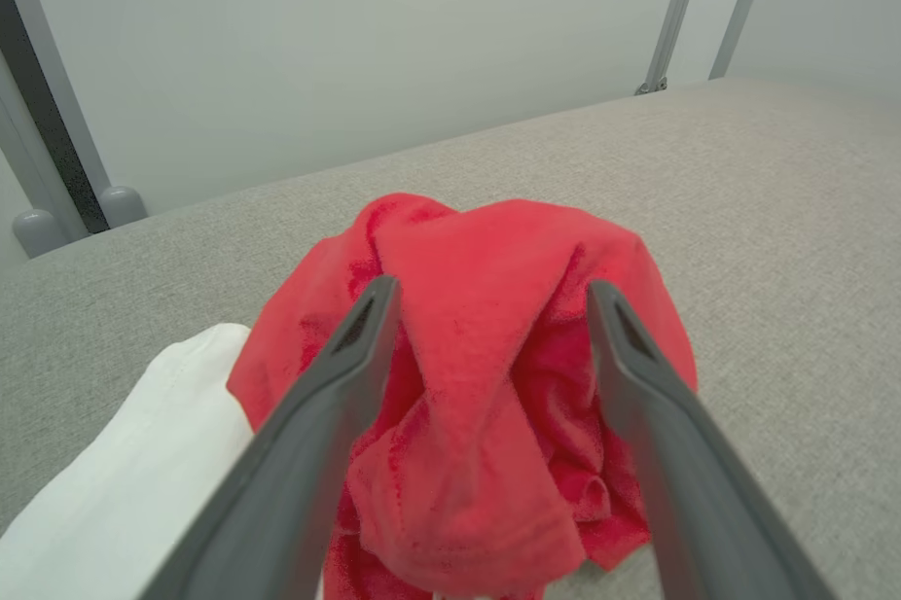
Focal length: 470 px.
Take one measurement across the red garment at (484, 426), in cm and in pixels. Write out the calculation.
Real span ≈ 12.6 cm
Edge pixels: (388, 196), (549, 581)
Apparent span = √((549 - 388)² + (581 - 196)²) = 417 px
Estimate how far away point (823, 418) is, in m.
0.224
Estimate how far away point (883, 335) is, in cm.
27.2
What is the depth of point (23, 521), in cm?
16.2
